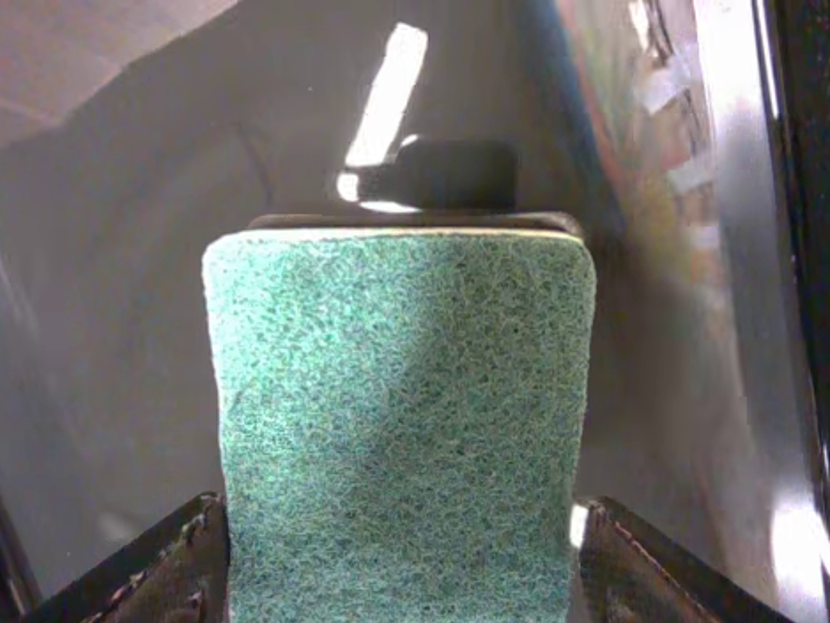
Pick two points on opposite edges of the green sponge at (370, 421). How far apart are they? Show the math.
Real size ≈ 5.3 cm
Opposite edges: (220, 421), (581, 421)
Size in the image = 581 − 220 = 361 px
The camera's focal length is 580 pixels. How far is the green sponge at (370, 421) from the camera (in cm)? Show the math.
Distance = focal length × real size / size in the image = 580 × 5.3 / 361 = 8.5 cm
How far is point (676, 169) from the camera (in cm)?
10.8
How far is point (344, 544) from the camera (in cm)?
8.8
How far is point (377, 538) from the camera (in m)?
0.087
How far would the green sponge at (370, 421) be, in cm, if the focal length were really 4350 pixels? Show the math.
Distance = focal length × real size / size in the image = 4350 × 5.3 / 361 = 63.9 cm
